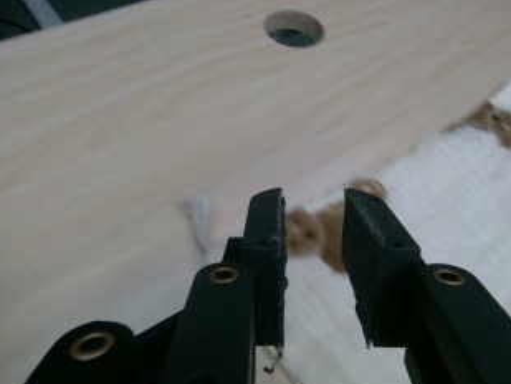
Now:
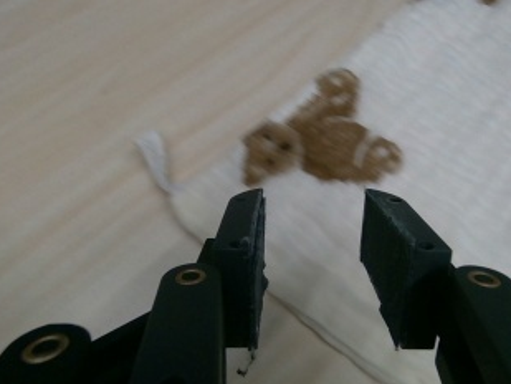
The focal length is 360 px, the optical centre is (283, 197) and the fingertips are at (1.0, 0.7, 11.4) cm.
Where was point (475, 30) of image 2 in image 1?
[492, 169]
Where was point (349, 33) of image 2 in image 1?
[386, 152]
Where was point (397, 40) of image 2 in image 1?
[425, 165]
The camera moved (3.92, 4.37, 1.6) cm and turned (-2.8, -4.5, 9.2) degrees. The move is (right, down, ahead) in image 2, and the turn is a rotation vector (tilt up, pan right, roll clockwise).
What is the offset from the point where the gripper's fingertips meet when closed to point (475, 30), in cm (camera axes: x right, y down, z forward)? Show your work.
Same point in image 1: (492, 169)
Lens distortion: small
Corrected for the turn = (492, 169) rotated by (2.8, 4.5, -9.2) degrees = (524, 112)
Disparity in y = 112 - 30 = 82 px
Pixels from centre = 112 - 197 = -85 px
Depth = (focal length * move down - pixels from centre * move ahead) / disparity = (360 * 4.37 - (-85) * 1.6) / 82 = (1573.2 - (-136)) / 82 = 1709.2 / 82 = 20.8 cm
Right of the camera ~ 11.2 cm
Down from the camera ~ -9.8 cm
From the fingertips = (right, down, depth) - fingertips = (11.2, -9.8, 20.8) - (1.0, 0.7, 11.4) = (10.2, -10.5, 9.4) cm
Between the fingers? no
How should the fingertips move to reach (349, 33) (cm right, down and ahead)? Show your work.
Same point in image 1: (386, 152)
Lens distortion: small
Corrected for the turn = (386, 152) rotated by (2.8, 4.5, -9.2) degrees = (408, 114)
Disparity in y = 114 - 33 = 81 px
Pixels from centre = 114 - 197 = -83 px
Depth = (focal length * move down - pixels from centre * move ahead) / disparity = (360 * 4.37 - (-83) * 1.6) / 81 = (1573.2 - (-132.8)) / 81 = 1706 / 81 = 21.1 cm
Right of the camera = (x - centre x) * depth / focal length = (349 - 283) * 21.1 / 360 = 3.9 cm
Down from the camera = (y - centre y) * depth / focal length = (33 - 197) * 21.1 / 360 = -9.6 cm
From the fingertips = (right, down, depth) - fingertips = (3.9, -9.6, 21.1) - (1.0, 0.7, 11.4) = (2.9, -10.3, 9.7) cm
Between the fingers? no
